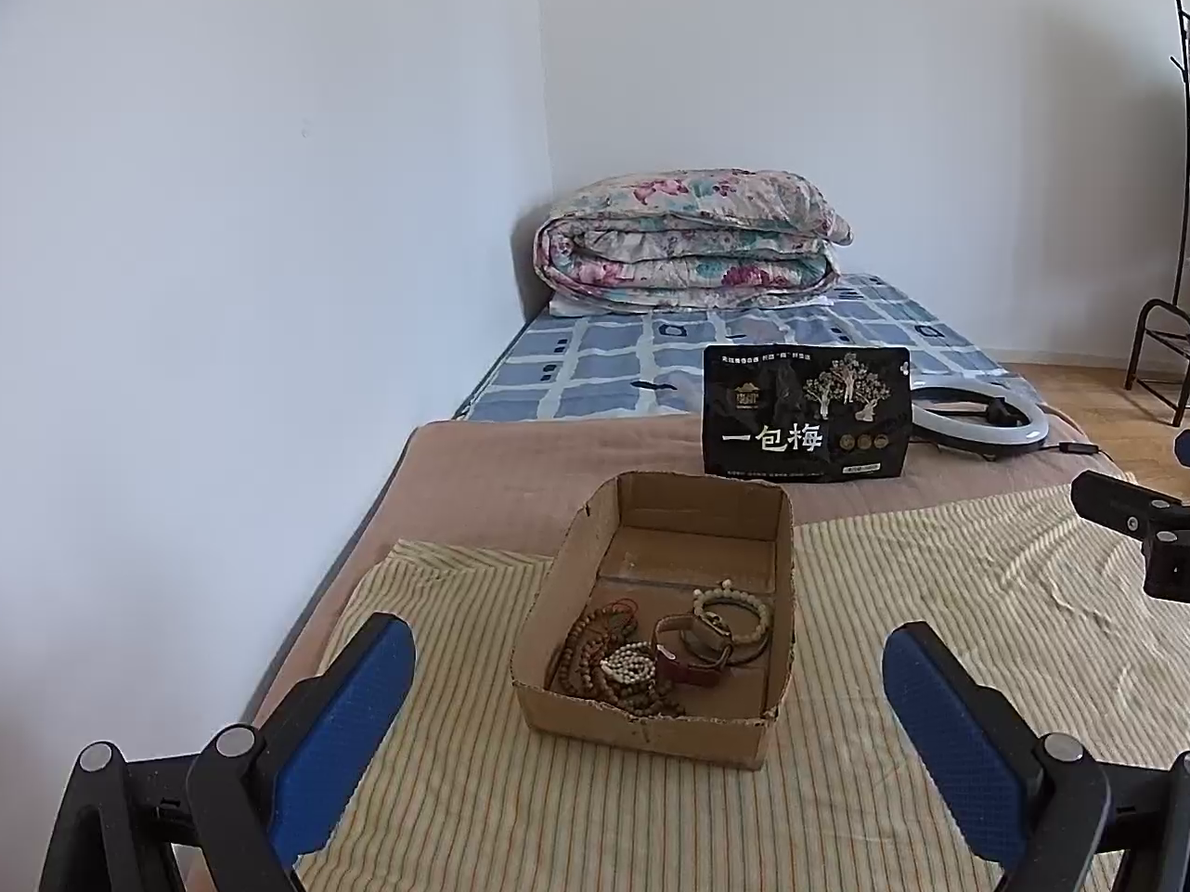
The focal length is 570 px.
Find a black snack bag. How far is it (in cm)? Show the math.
Pixel: (804, 414)
Edge pixels: (807, 345), (807, 482)
Apparent size = 482 - 345 = 137 px
Physical size ≈ 14.9 cm
Depth = focal length · physical size / apparent size = 570 · 14.9 / 137 = 62.0 cm
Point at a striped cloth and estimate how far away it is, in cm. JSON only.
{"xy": [641, 850], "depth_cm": 28.1}
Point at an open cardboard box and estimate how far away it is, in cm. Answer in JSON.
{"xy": [739, 516], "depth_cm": 52.6}
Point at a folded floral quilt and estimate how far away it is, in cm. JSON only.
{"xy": [692, 238], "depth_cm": 124.1}
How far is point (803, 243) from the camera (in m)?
1.225
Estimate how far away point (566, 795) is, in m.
0.316
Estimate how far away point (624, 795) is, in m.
0.316
